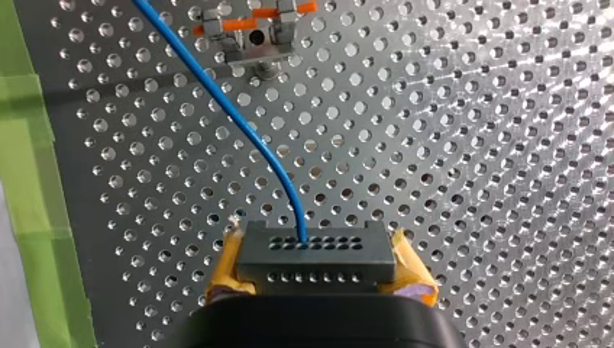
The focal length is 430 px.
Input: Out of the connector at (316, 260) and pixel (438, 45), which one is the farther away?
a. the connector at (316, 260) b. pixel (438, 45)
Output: b
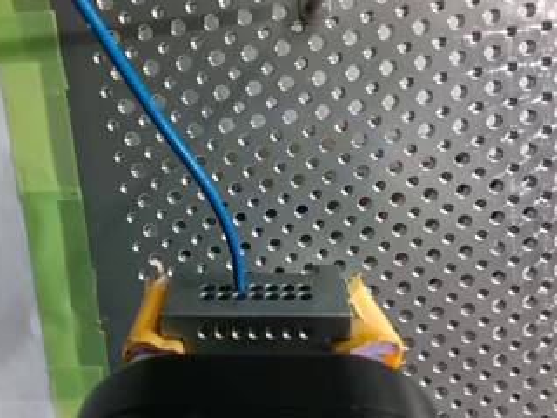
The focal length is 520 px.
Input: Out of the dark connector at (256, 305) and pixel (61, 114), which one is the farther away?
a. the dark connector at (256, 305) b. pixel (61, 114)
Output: b
